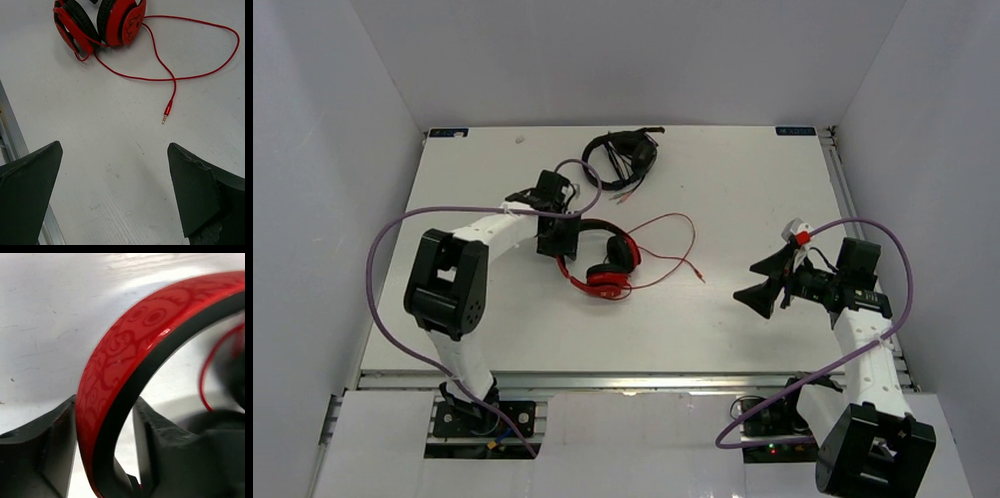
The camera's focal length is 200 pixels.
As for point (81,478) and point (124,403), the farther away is point (81,478).
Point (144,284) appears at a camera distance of 13.3 cm.
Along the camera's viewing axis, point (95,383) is 9.7 cm out.
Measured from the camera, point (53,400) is 16.3 cm away.
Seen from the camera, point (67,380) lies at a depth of 15.7 cm.
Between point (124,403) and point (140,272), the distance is 8.9 cm.
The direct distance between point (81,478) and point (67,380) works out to 12.4 cm.
